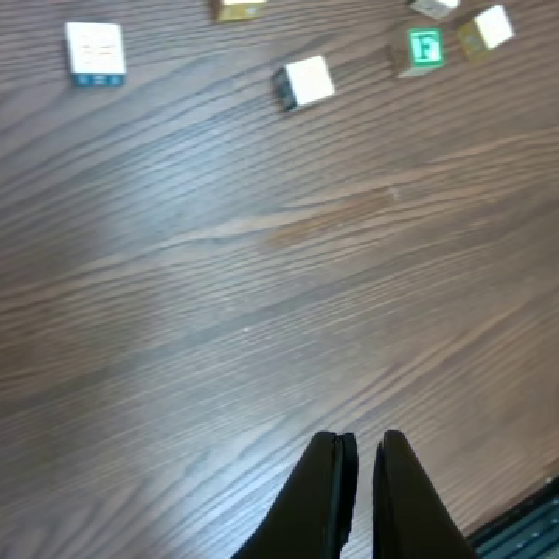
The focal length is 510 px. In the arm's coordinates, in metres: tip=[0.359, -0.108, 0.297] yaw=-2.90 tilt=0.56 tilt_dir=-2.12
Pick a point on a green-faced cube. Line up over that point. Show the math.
Green-faced cube: at (418, 52)
Where the gripper would land: (174, 297)
Gap right in the image ≈ 0.185 m
Gap up in the image ≈ 0.196 m
Image right, in the arm's axes = (cos(yaw), sin(yaw)) = (cos(-2.90), sin(-2.90)) = (-0.971, -0.239)
Image up, in the arm's axes = (-sin(yaw), cos(yaw)) = (0.239, -0.971)
Move = gap right × image right + gap up × image up = 0.185 × (-0.971, -0.239) + 0.196 × (0.239, -0.971) = (-0.133, -0.235) m
New position = tip + move = (0.359, -0.108) + (-0.133, -0.235) = (0.226, -0.343) m
Distance to move = √((-0.133)² + (-0.235)²) = 0.270 m
Lined up before the move (within 0.02 m)? 0.270 ≥ 0.02, so no
